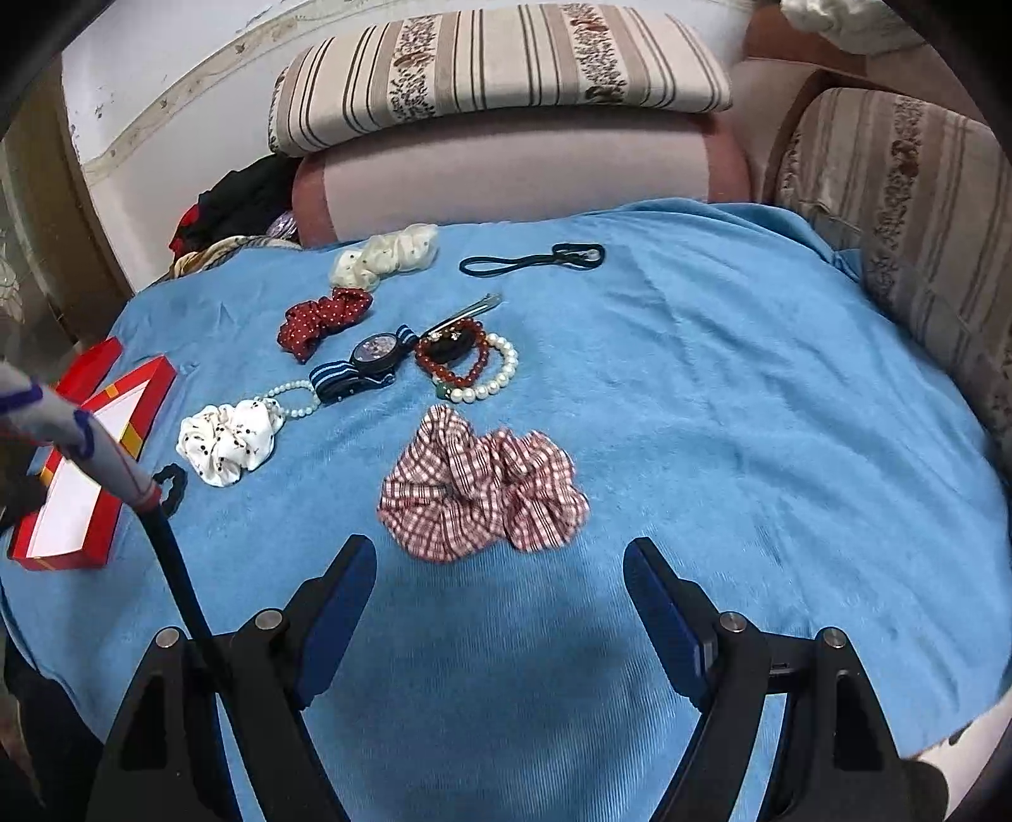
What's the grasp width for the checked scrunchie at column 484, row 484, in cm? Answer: 6cm.
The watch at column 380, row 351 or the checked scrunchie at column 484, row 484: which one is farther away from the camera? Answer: The watch.
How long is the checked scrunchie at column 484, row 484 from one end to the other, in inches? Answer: 4in.
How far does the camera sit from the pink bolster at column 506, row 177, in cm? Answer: 49cm.
